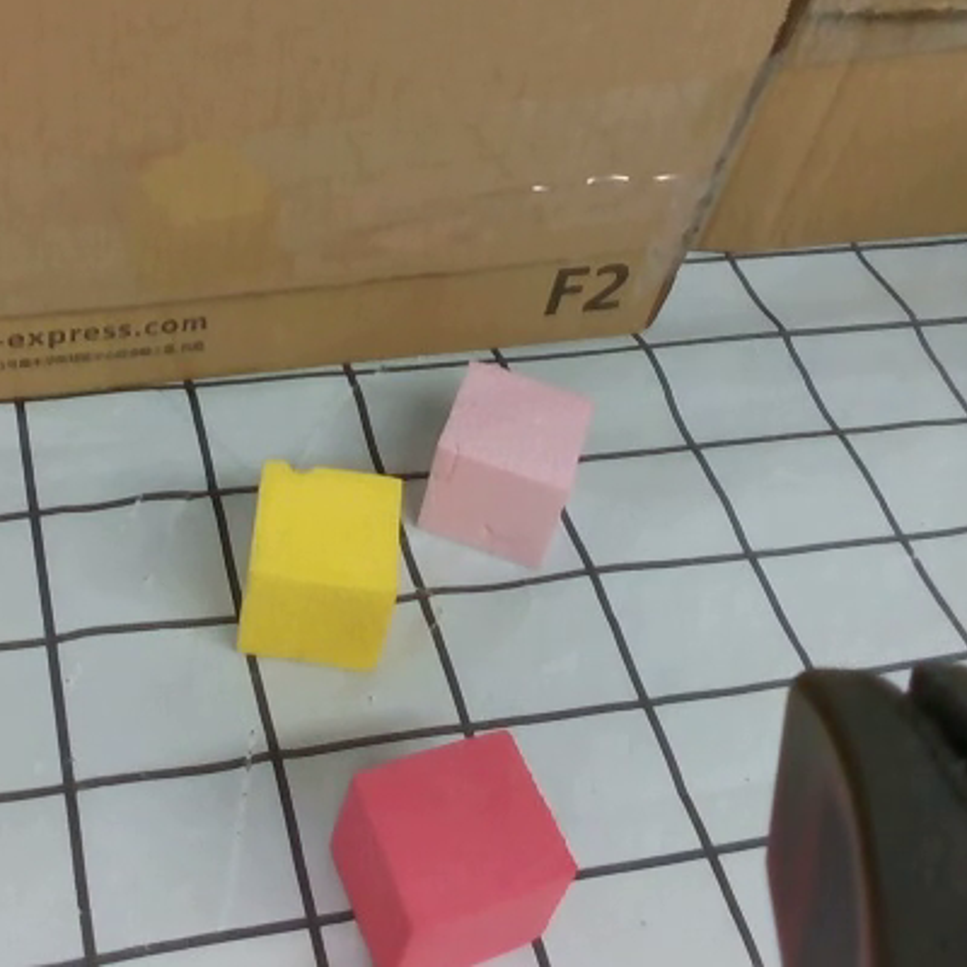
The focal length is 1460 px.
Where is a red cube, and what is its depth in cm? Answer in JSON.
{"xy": [455, 864], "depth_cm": 31.1}
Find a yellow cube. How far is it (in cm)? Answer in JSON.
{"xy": [320, 598], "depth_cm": 36.3}
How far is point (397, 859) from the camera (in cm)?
30.9
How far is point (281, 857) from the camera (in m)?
0.346
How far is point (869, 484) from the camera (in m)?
0.458
